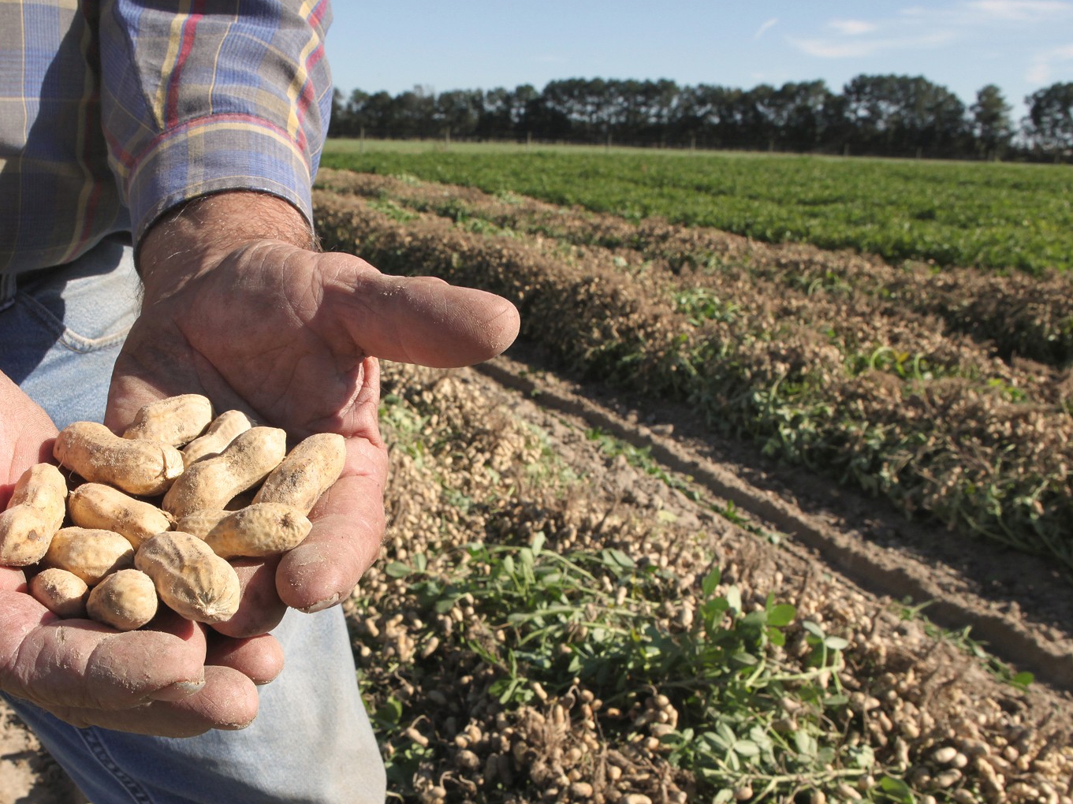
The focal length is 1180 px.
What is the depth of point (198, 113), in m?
0.70
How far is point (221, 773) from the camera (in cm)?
64.7
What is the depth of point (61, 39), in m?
0.71
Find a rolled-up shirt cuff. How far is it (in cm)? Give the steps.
Position in the image: (214, 165)
Edges: (123, 180), (306, 153)
Size in pixels = sqrt((306 - 123)^2 + (180 - 153)^2) = 185 px
Actual size ≈ 11.0 cm
Distance = focal length * actual size / size in pixels = 1180 * 11.0 / 185 = 70.2 cm
